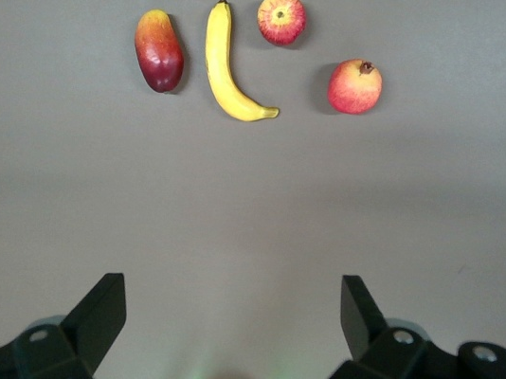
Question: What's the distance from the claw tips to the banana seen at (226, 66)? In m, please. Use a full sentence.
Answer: The gap from the gripper tips to the banana seen at (226, 66) is around 0.441 m.

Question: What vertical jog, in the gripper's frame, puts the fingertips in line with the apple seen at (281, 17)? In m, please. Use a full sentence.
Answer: The gripper's vertical error to the apple seen at (281, 17), expressed in its own frame, is 0.222 m up.

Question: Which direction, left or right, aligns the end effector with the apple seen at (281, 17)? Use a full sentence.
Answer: Relative to the gripper, the apple seen at (281, 17) is on the right.

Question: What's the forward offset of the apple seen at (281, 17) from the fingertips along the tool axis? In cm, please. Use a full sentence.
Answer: The gripper's remaining advance to be level with the apple seen at (281, 17) is 36.4 cm.

